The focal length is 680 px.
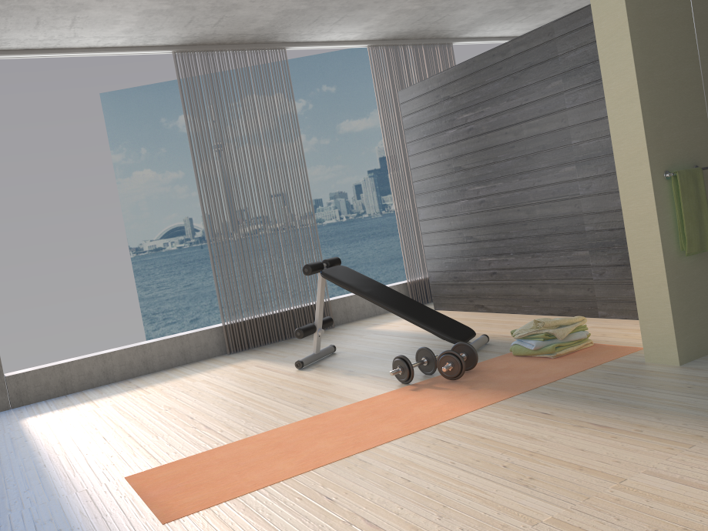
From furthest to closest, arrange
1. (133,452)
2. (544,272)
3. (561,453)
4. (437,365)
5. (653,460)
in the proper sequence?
(544,272), (437,365), (133,452), (561,453), (653,460)

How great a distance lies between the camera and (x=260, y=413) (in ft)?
12.8

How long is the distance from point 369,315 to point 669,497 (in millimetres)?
4908

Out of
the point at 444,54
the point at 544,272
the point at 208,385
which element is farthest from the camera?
the point at 444,54

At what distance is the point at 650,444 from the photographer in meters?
2.54

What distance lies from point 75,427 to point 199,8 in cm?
312

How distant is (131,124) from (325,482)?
35.6 m

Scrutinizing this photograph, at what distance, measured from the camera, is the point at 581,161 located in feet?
15.9

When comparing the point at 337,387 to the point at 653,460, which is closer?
the point at 653,460

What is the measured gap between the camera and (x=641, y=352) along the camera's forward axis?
3.83 m

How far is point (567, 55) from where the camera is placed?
477 cm

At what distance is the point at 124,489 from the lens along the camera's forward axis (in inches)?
119

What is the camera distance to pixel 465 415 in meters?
3.25

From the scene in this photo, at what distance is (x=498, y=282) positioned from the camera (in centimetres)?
582

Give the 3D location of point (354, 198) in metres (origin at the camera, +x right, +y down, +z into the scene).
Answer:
(0.00, -3.53, 35.70)

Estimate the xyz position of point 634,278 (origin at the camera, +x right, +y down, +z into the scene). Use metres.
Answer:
(1.46, 0.07, 3.59)

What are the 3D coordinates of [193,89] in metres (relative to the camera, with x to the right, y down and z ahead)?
(-1.42, -1.56, 6.02)

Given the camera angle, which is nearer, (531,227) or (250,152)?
(531,227)

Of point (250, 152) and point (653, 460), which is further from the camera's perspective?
point (250, 152)

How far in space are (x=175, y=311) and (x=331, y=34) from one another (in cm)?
3140

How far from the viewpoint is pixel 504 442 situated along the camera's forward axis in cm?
281

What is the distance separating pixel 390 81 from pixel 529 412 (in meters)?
4.78

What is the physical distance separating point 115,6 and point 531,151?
3210 millimetres
